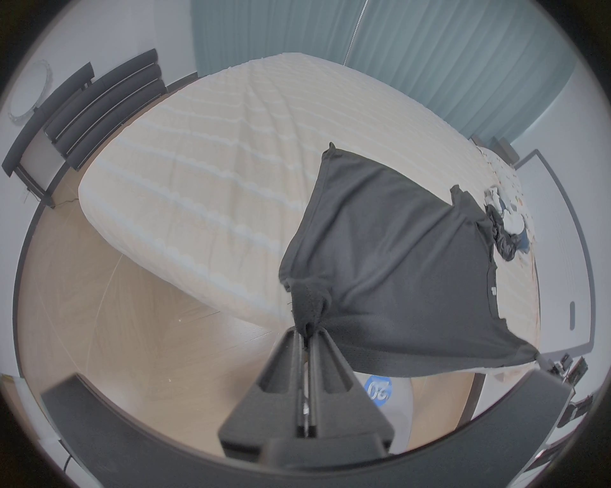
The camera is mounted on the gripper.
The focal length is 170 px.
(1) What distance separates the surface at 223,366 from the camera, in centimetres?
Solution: about 47.8 cm
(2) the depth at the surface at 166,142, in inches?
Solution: about 10.1 in
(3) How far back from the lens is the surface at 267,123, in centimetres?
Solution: about 32.4 cm
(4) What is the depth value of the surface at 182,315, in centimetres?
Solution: about 51.2 cm
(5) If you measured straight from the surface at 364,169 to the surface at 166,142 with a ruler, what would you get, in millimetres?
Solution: about 435 mm
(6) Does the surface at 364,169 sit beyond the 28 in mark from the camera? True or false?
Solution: false
